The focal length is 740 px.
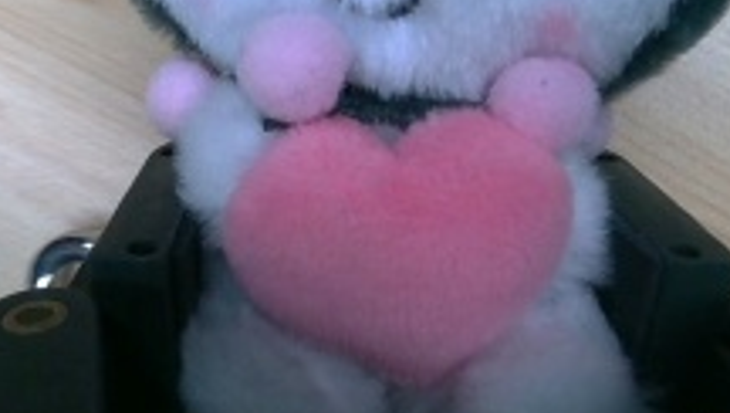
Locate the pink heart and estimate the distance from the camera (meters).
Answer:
[400,231], 0.067 meters

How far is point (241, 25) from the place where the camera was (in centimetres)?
7.1

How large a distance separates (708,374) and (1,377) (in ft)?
0.22

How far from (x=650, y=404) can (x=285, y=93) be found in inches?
1.90

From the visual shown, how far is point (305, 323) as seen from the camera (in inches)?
2.73

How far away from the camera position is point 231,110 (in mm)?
76

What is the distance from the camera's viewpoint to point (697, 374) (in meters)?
0.08

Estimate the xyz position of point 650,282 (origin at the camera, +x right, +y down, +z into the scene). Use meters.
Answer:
(0.028, 0.007, 0.075)

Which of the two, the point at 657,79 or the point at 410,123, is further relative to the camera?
the point at 657,79

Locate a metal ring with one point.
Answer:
(59,262)

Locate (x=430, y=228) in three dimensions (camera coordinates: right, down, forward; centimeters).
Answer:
(0.6, 0.2, 6.7)

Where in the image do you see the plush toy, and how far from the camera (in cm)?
[400, 99], 7.3 cm

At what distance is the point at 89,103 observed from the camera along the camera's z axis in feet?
0.46

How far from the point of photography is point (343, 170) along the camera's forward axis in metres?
0.07

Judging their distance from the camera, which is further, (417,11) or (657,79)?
(657,79)

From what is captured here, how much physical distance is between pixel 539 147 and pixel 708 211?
8.8cm

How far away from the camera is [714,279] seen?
2.91 inches

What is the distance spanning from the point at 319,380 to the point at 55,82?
0.319ft

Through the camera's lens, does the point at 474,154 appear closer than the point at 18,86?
Yes

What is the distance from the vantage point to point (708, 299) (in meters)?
0.07
